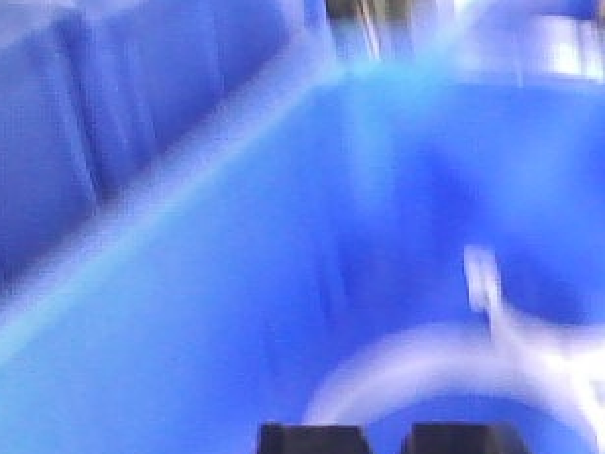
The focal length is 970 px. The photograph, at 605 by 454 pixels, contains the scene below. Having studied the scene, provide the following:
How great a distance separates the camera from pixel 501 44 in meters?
0.638

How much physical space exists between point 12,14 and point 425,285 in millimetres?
326

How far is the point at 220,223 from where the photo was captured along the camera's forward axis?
1.622ft

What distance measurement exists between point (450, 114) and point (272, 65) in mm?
311

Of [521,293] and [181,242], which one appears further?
[521,293]

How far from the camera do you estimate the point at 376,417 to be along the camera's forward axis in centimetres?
55.6

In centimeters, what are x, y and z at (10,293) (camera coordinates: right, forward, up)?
(-18.1, 62.5, -4.2)

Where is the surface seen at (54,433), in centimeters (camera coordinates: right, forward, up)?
(-10.3, 41.3, -8.6)

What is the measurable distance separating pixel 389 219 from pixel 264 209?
0.129m

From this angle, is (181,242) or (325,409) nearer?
(181,242)

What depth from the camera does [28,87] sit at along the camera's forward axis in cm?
65.5

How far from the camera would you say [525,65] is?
1.780 ft

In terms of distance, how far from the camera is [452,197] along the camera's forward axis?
60.1 cm

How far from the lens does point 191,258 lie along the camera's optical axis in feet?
1.564

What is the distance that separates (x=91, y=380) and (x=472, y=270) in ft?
0.925

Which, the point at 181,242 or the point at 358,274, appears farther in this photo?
the point at 358,274

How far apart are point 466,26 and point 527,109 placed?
9.3 cm

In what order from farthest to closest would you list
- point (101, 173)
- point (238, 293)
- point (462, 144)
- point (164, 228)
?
point (101, 173) > point (462, 144) > point (238, 293) > point (164, 228)

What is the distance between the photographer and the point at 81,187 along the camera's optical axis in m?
0.706

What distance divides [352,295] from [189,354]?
17.0cm

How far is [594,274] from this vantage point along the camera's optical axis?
0.575 metres

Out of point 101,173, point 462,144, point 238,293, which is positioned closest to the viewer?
point 238,293

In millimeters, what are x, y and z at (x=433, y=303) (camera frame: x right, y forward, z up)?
(86, 627, -50)
